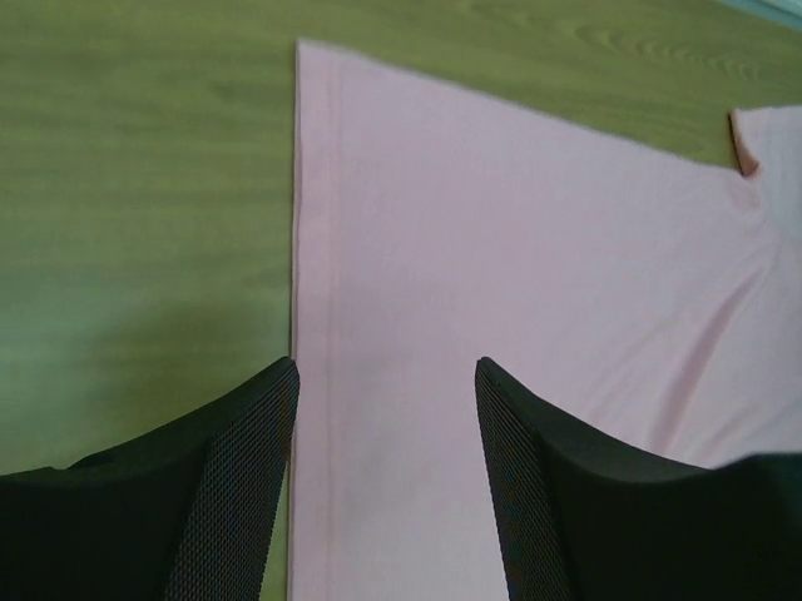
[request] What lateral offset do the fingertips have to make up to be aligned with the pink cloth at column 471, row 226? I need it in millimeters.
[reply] Right 46 mm.
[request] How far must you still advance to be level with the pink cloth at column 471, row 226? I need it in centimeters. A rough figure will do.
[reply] Around 14 cm.
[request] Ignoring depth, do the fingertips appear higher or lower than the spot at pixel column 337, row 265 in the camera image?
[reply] Lower.
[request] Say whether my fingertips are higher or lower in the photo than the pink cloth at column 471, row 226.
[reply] Lower.
